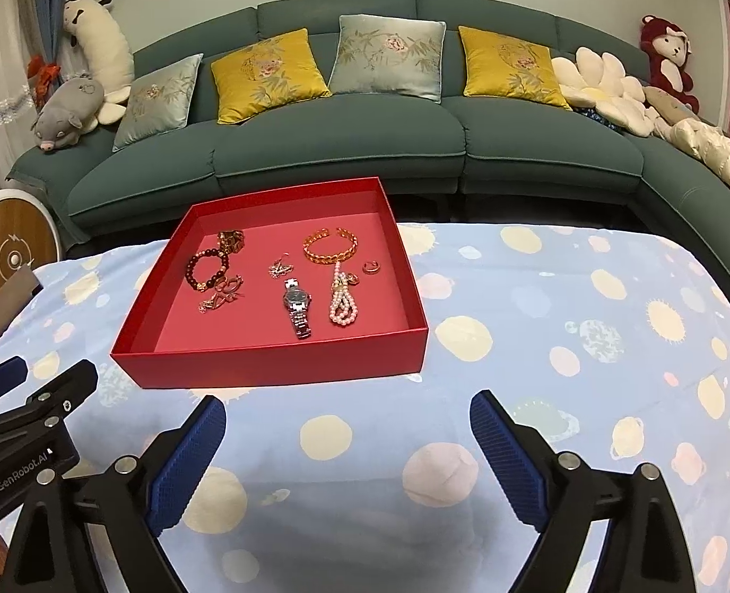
Tell me the distance from the camera to pixel (x=249, y=501). A rough figure will do. 0.17 m
Tell me the distance from the camera to pixel (x=245, y=551). A rough figure will do. 0.14 m
Tell me the distance from the camera to pixel (x=427, y=316). A rough figure will do. 0.27 m
Tell me the distance from the camera to pixel (x=320, y=428). A rough figure will do. 0.21 m
Tell me the distance from the camera to pixel (x=610, y=328). A rough figure will do. 0.25 m
Tell me the distance from the camera to pixel (x=97, y=215). A rough figure will do. 0.85 m
